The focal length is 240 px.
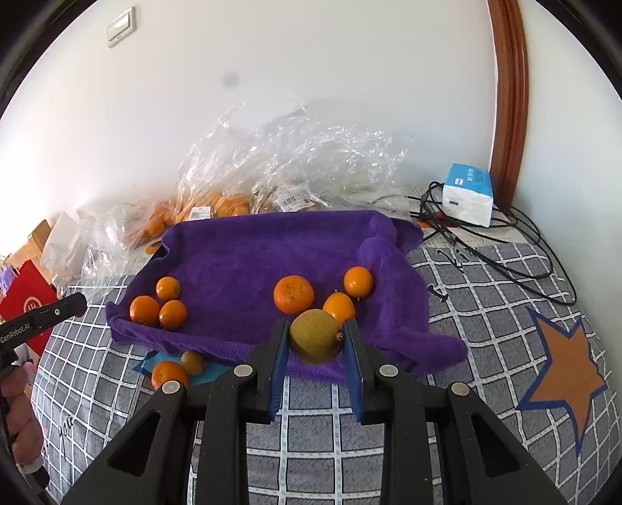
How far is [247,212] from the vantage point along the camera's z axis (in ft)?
1.299

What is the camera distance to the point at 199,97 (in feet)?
1.112

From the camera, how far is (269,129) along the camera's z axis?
376 millimetres

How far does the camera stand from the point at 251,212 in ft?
1.253

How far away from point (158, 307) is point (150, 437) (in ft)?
0.803

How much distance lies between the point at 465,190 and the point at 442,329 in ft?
0.769

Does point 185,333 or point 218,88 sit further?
point 218,88

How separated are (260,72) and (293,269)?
0.359 m

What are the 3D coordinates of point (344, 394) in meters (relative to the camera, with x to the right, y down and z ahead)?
(0.024, 0.110, 0.182)

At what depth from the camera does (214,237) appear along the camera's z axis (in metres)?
0.350

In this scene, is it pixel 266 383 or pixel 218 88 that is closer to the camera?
pixel 266 383

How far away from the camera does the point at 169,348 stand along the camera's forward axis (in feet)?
0.684

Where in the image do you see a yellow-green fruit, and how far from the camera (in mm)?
[313,336], 104 mm

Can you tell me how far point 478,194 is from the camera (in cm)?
29.8

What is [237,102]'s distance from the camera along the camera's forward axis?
0.356 m

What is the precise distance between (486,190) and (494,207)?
0.393 ft

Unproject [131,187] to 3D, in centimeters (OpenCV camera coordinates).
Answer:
(-46.3, -19.5, 44.7)

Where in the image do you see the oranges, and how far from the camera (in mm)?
(293, 294), 230 mm

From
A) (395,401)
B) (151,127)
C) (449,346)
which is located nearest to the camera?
(395,401)
